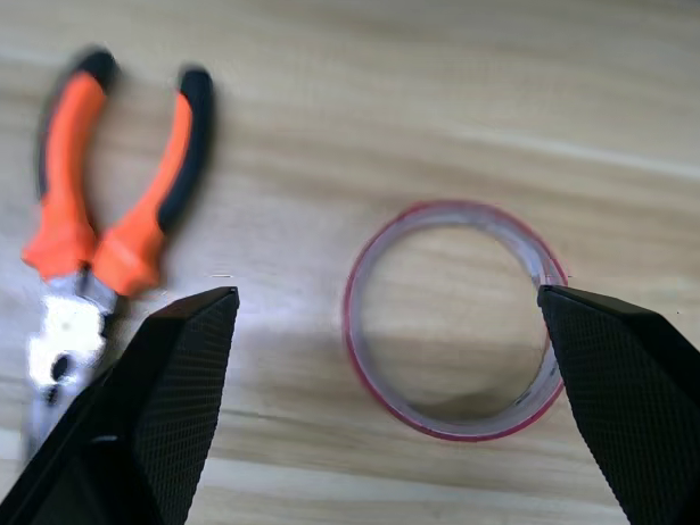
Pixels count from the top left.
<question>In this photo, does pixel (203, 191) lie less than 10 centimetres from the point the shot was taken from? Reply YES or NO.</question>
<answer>NO</answer>
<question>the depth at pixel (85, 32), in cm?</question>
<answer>19.1 centimetres</answer>
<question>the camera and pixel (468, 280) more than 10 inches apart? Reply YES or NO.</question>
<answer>NO</answer>
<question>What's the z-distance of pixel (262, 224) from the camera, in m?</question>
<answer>0.184 metres</answer>
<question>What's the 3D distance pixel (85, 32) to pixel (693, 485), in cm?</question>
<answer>24.5 centimetres</answer>
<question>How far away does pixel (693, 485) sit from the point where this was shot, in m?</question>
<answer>0.063 metres</answer>
